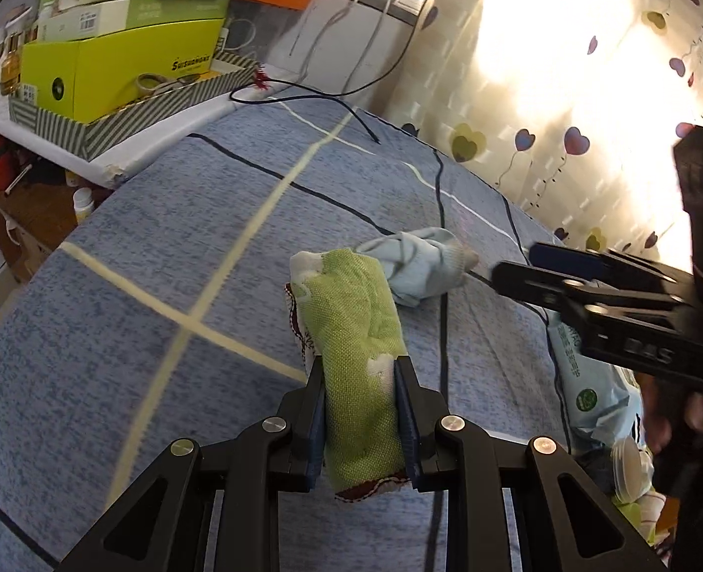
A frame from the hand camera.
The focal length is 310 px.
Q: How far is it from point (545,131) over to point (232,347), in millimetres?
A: 658mm
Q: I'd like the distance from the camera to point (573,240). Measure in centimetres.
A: 63.3cm
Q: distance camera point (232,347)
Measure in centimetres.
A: 14.9cm
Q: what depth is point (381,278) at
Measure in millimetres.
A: 138mm
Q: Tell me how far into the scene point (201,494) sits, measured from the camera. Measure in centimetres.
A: 5.8cm
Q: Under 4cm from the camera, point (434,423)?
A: no
